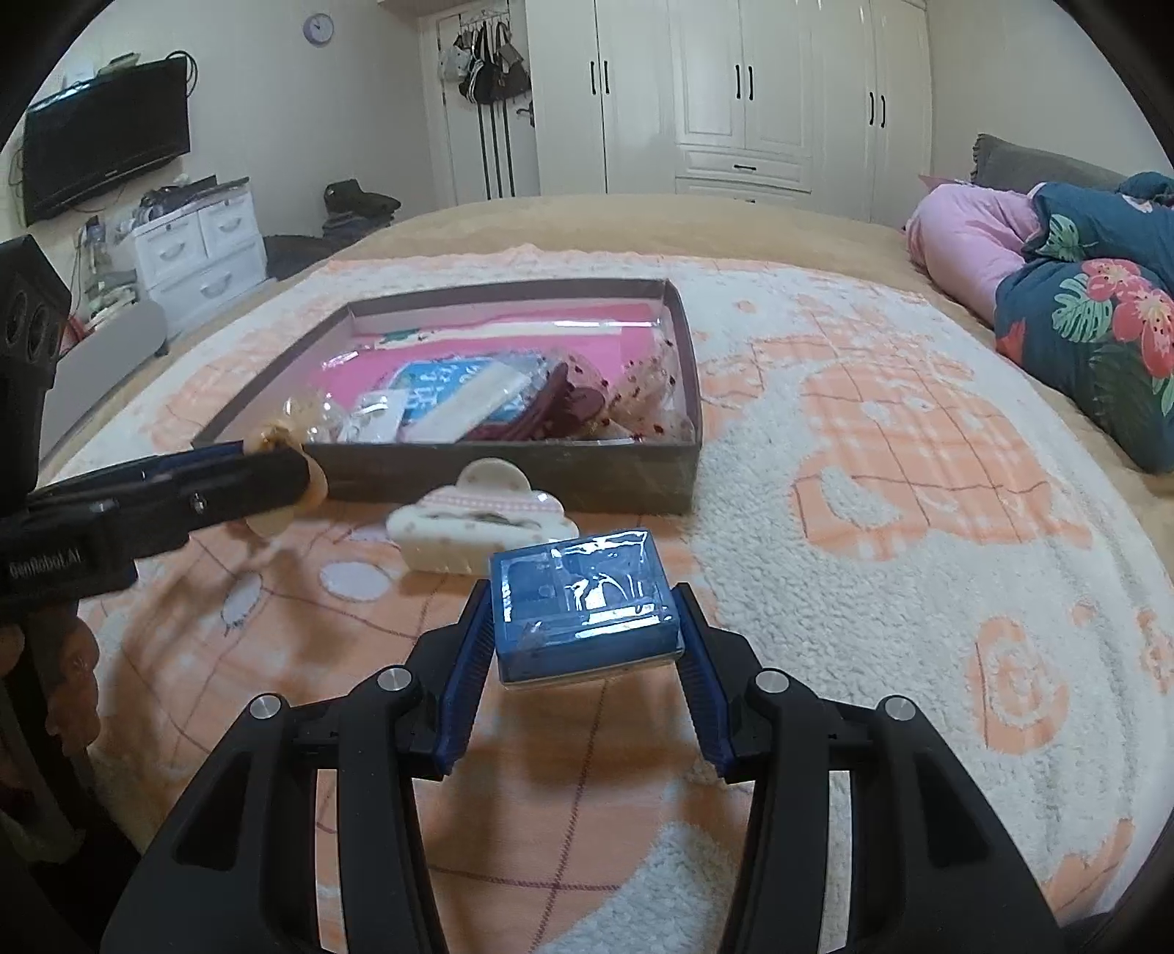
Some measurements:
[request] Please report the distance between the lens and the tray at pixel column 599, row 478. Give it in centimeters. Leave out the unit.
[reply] 18.8
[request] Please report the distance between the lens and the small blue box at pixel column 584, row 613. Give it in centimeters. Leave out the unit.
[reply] 9.5
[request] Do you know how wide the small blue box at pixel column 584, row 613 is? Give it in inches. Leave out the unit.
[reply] 1.6
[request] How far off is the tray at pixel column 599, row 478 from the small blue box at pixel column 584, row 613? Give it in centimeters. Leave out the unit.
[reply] 9.7
